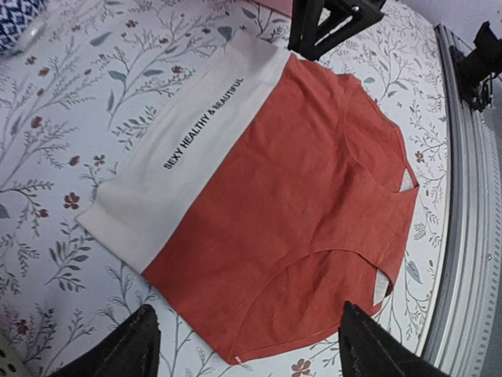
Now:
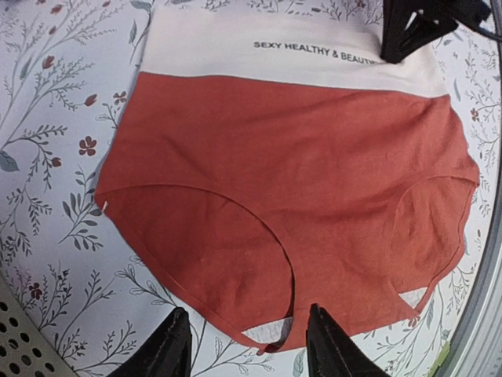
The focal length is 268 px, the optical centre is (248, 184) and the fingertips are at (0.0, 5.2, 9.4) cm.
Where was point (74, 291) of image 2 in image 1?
[58, 328]
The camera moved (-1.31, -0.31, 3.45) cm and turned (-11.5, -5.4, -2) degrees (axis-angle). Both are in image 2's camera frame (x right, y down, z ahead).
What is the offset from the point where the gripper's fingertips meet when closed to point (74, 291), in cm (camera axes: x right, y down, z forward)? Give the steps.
Same point in image 1: (58, 328)
Lens distortion: too large to triangulate
Depth: about 16.3 cm
Right of the camera: about -13.3 cm
Down from the camera: about 8.1 cm
Offset = (right, down, depth) - fingertips = (-13.3, 8.1, 16.3) - (0.0, 5.2, 9.4) = (-13.3, 2.9, 6.9) cm
Between the fingers? no
